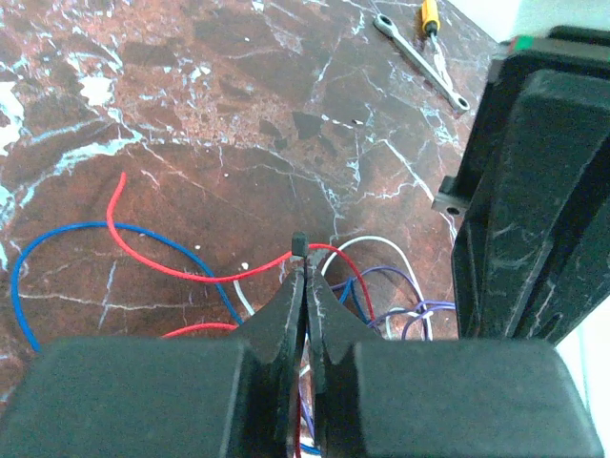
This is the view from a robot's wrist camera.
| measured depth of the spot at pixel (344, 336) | 8 cm |
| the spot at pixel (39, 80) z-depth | 18 cm |
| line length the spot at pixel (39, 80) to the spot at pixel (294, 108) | 15 cm |
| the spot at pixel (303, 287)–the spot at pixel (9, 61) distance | 18 cm |
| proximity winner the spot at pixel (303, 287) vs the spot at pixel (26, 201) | the spot at pixel (303, 287) |
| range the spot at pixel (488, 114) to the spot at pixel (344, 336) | 9 cm |
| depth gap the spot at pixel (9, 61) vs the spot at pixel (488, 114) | 6 cm |
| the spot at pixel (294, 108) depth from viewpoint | 26 cm |
